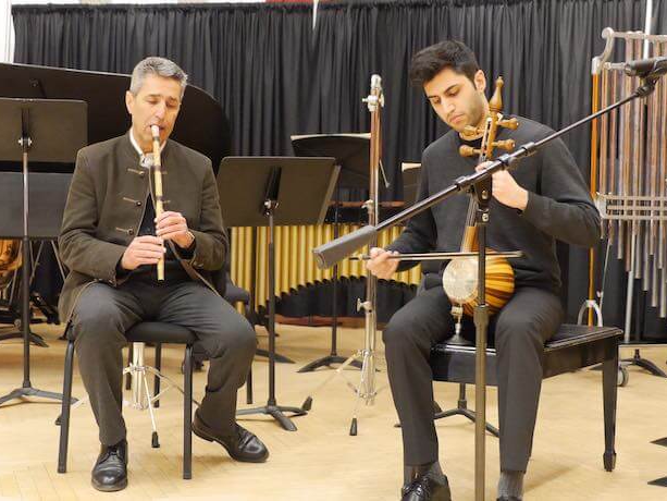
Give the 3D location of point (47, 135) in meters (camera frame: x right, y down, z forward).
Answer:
(-1.39, -0.56, 4.55)

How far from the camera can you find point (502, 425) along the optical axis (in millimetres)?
2895

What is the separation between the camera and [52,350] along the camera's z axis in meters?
6.34

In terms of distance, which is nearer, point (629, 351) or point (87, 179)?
point (87, 179)

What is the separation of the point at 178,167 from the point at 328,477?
1336 mm

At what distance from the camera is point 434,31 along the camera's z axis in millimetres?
7748

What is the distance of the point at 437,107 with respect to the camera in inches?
129

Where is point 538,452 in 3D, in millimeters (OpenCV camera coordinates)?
(829, 818, 3795)

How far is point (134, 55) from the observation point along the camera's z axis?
8207mm

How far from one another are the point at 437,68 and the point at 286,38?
5018 millimetres

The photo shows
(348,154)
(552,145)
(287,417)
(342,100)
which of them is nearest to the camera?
(552,145)

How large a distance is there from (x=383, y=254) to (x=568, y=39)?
5.13 meters

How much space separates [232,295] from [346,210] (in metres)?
2.31

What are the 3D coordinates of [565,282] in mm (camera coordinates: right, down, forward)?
(1709, 237, 6906)

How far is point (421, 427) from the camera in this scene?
9.85 ft

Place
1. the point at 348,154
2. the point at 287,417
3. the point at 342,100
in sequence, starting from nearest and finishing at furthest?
1. the point at 287,417
2. the point at 348,154
3. the point at 342,100

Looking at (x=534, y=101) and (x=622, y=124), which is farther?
(x=534, y=101)

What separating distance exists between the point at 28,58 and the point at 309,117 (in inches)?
101

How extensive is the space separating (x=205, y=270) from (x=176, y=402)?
125 cm

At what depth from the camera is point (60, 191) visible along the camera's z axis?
501 centimetres

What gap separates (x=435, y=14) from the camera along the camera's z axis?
7748mm

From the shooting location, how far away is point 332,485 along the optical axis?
333cm

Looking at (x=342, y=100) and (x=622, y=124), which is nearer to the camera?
(x=622, y=124)
